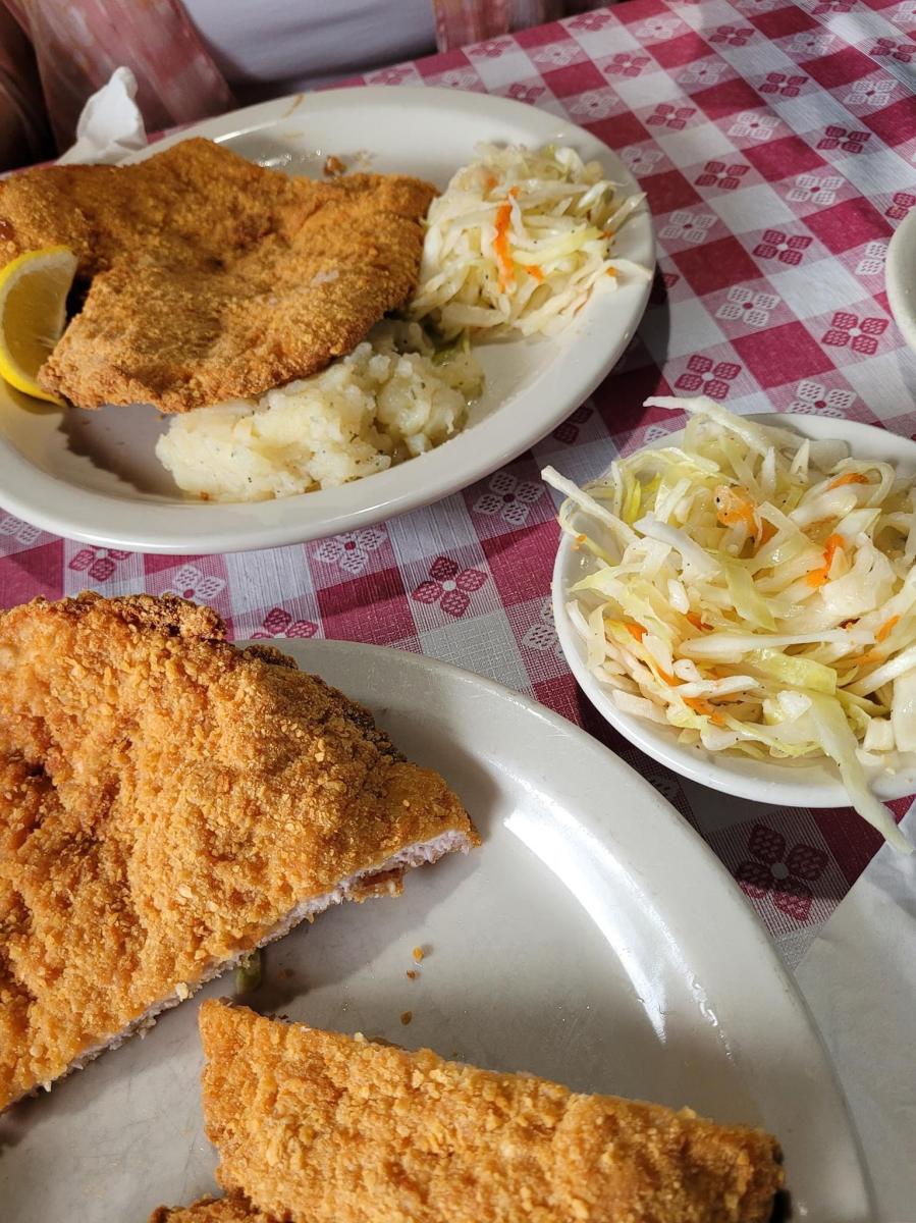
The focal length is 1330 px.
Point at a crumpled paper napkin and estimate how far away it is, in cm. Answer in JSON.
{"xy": [109, 123], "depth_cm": 66.2}
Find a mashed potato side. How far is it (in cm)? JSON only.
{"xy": [327, 422], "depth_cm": 47.8}
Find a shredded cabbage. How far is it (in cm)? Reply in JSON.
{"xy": [756, 593], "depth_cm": 39.8}
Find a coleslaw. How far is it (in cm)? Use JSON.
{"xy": [520, 243], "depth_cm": 51.8}
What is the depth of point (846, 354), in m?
0.503
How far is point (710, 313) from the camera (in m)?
0.530
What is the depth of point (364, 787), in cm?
40.1
